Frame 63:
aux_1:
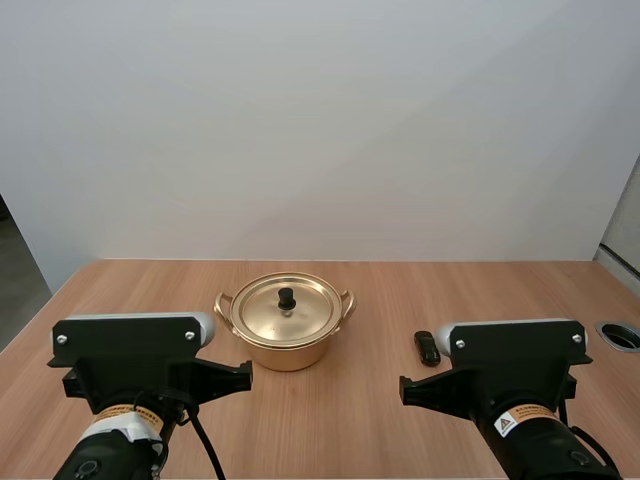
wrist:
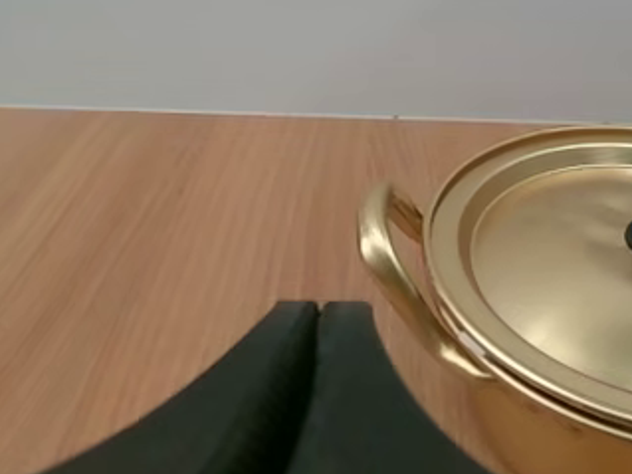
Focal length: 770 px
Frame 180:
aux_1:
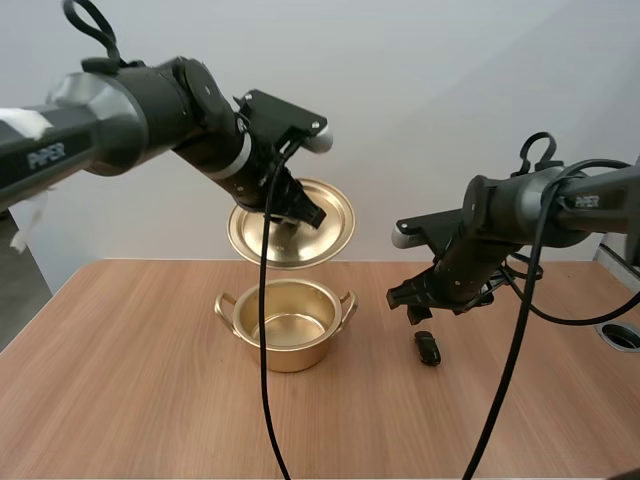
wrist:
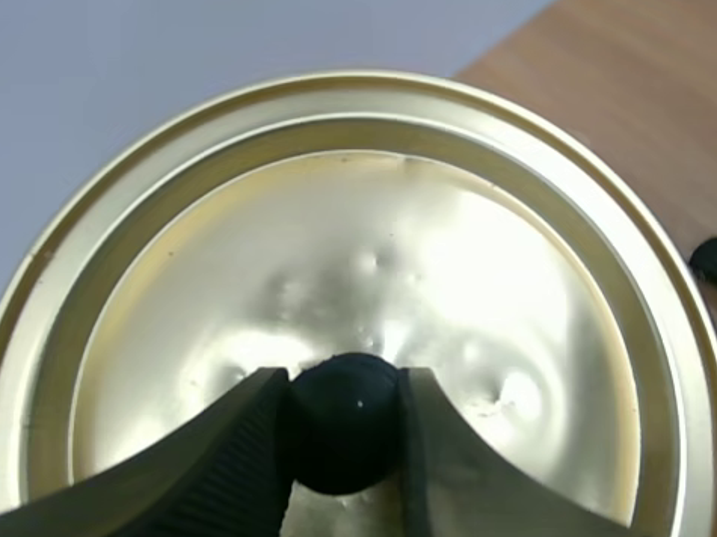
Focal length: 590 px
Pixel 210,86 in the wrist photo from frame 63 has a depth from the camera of 20 in.
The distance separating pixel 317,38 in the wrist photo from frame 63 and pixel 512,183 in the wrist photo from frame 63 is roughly 8 in.
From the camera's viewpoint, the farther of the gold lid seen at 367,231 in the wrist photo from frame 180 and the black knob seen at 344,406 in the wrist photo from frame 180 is the gold lid.
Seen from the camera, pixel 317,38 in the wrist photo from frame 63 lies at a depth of 19 in.
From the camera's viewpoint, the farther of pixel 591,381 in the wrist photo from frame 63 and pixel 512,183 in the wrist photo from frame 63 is pixel 512,183 in the wrist photo from frame 63.
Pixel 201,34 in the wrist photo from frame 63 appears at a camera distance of 19 in.
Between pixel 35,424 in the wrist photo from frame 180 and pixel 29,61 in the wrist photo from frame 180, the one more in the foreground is pixel 35,424 in the wrist photo from frame 180.
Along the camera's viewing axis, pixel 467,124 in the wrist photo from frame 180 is 6 in out.
